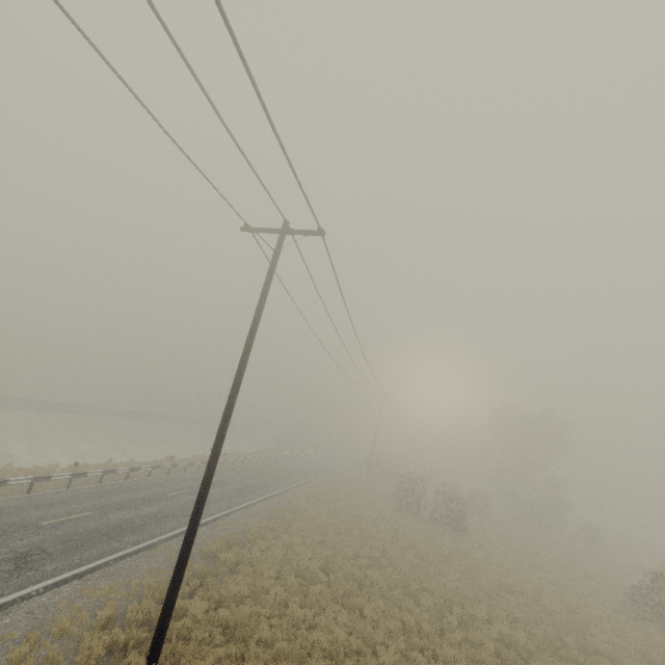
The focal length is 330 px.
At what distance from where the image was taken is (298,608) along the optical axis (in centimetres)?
1139

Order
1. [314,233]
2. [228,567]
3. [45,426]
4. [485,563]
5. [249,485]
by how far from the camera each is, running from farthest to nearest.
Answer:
[45,426]
[249,485]
[485,563]
[228,567]
[314,233]

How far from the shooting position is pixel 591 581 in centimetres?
2147

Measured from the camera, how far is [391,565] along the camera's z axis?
56.1 feet

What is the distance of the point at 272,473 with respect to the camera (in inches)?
1355

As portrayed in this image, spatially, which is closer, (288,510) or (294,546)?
(294,546)

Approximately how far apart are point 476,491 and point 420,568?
25.1 m

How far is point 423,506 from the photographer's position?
109 feet

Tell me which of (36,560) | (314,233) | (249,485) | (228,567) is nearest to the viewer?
(314,233)

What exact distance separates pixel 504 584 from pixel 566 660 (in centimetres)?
552

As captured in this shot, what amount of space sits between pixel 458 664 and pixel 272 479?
23.4 meters

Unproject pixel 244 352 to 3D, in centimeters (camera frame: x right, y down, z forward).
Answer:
(-252, 58, 953)

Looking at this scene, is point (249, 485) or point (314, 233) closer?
point (314, 233)

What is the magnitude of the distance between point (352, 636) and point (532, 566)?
17771mm

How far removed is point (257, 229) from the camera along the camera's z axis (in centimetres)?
1075

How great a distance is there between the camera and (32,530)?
41.1ft

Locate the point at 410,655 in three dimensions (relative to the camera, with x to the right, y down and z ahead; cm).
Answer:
(248, 1020, 1051)

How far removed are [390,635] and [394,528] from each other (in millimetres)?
13516

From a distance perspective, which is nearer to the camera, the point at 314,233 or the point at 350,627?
the point at 314,233

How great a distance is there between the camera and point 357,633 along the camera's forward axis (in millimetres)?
10961

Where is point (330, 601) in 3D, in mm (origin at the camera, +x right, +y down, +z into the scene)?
(-59, 10123, 12531)
